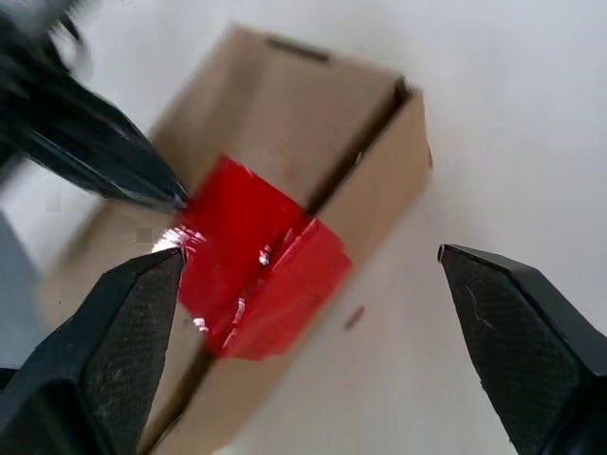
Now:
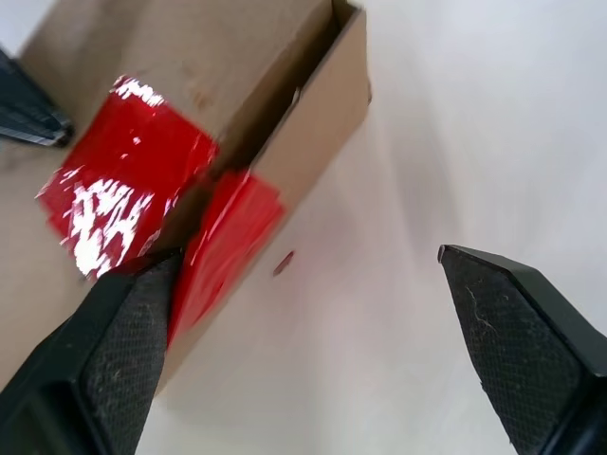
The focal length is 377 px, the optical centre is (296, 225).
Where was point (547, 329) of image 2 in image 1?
on the gripper
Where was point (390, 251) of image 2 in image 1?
hidden
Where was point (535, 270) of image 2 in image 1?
on the gripper
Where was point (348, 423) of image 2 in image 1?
out of view
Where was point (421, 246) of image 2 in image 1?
hidden
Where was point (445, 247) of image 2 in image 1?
on the gripper
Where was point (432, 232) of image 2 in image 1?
hidden
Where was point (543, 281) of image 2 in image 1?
on the gripper
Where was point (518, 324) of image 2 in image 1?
on the gripper
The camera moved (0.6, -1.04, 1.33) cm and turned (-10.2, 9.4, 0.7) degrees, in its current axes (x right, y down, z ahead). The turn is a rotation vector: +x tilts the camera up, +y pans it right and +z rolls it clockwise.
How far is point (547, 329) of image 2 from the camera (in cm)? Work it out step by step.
Match in image 1: it moves with the camera, so can't triangulate
Depth ≈ 6.3 cm
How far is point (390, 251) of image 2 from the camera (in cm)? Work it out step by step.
Match in image 1: hidden, so can't triangulate
Depth ≈ 12.9 cm
